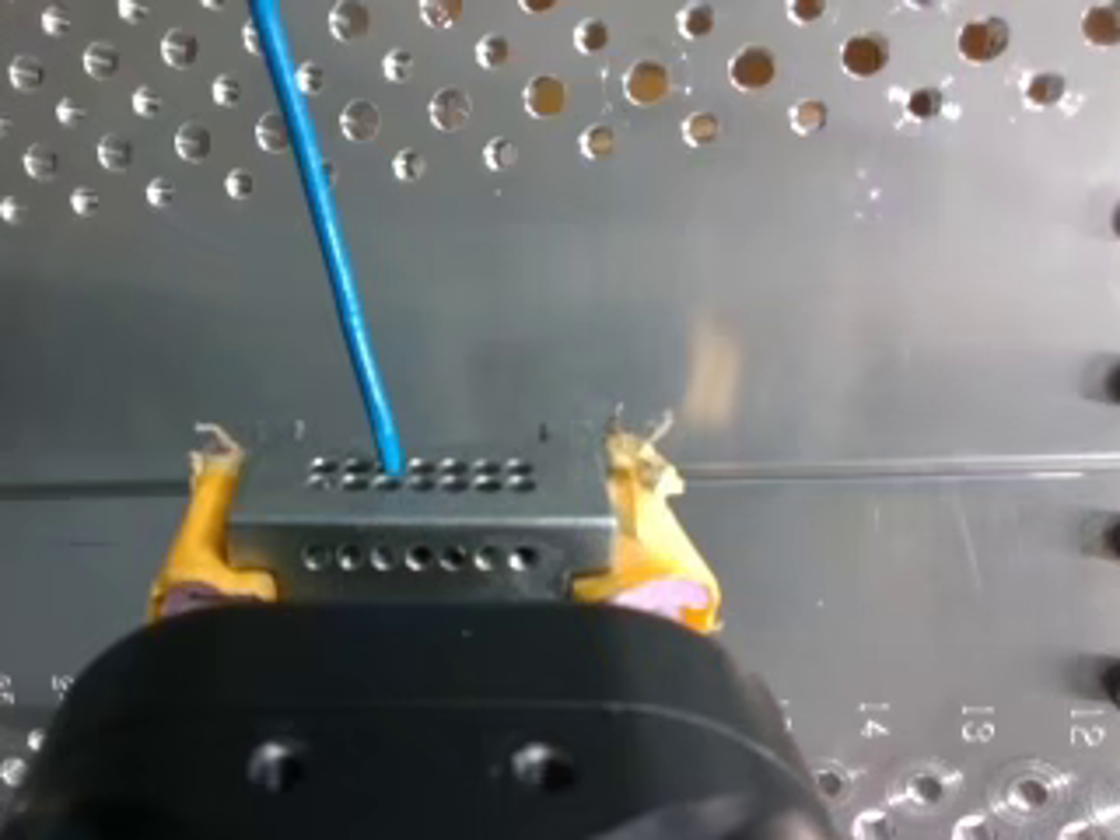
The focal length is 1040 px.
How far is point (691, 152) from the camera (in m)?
0.209
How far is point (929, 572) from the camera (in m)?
0.214
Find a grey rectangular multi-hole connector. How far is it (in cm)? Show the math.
Location: (488, 526)
Edge pixels: (232, 526), (613, 518)
Apparent size = √((613 − 232)² + (526 − 518)²) = 381 px
True size ≈ 4.3 cm
Distance from the camera = focal length × true size ÷ apparent size = 1040 × 4.3 ÷ 381 = 11.7 cm
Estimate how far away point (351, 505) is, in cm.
12.0
